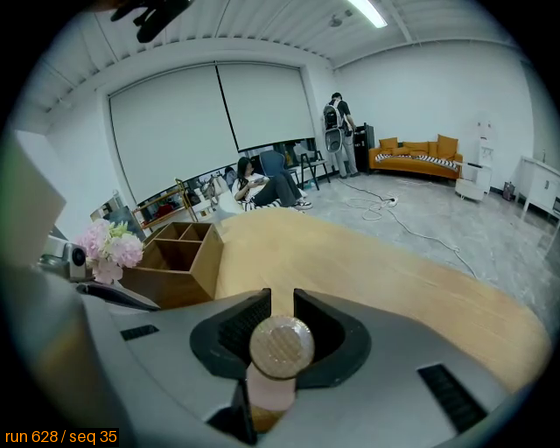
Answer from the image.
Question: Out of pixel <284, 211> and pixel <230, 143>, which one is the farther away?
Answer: pixel <230, 143>

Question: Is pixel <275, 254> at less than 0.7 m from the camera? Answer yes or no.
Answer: yes

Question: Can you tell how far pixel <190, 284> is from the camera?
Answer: 0.17 m

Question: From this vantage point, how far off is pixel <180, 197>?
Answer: 1.62 m

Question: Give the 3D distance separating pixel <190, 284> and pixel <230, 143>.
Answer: 2.25 m

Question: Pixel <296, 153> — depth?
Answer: 2.11 m

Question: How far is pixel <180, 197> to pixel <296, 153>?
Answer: 1.99 m

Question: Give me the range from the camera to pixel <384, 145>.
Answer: 2.14 m

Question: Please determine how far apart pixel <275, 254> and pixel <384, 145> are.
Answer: 3.37 m

